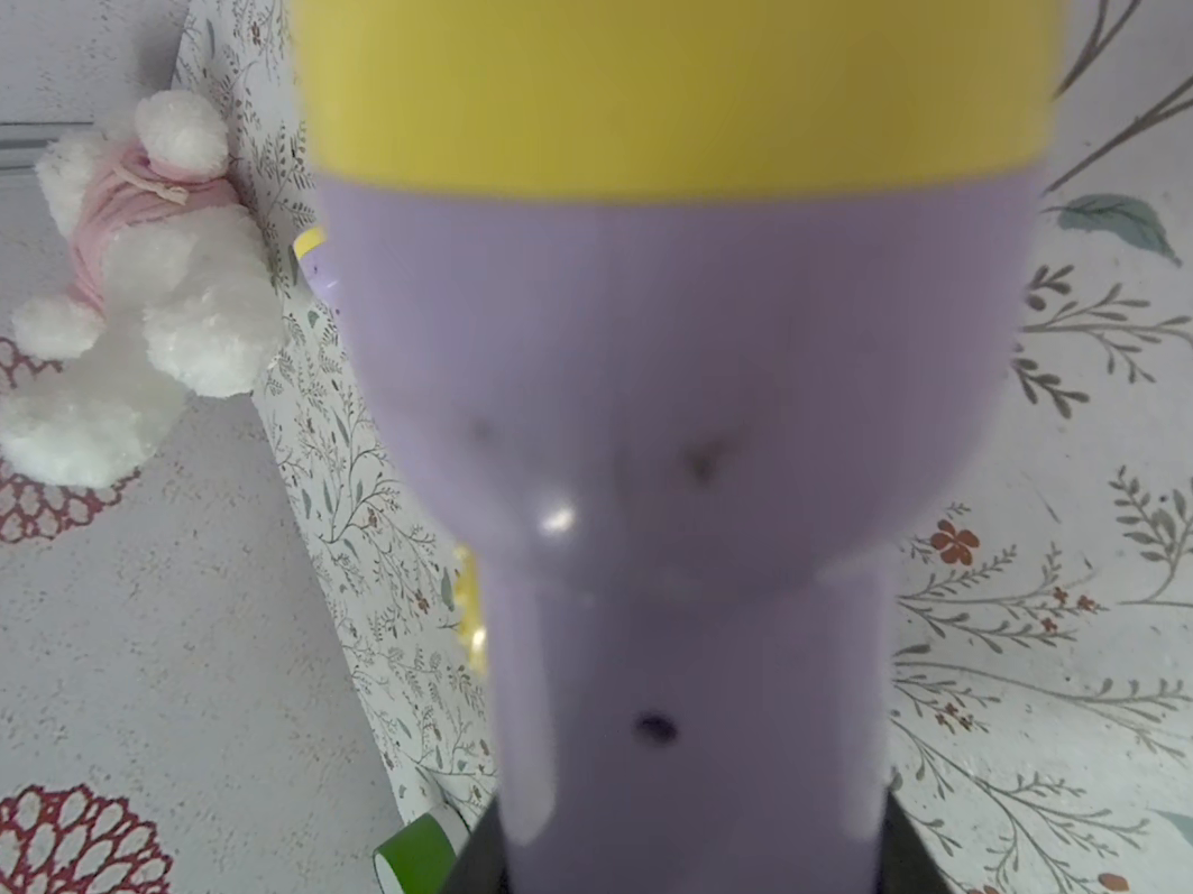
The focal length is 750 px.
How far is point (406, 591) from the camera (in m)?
0.562
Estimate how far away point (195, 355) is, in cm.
45.3
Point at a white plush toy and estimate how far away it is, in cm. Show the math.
Pixel: (167, 323)
Edges: (120, 479), (187, 92)
Size in pixels = √((187 − 120)² + (479 − 92)²) = 393 px
Real size ≈ 25.3 cm
Depth = focal length × real size / size in pixels = 750 × 25.3 / 393 = 48.3 cm
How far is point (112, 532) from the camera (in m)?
0.683
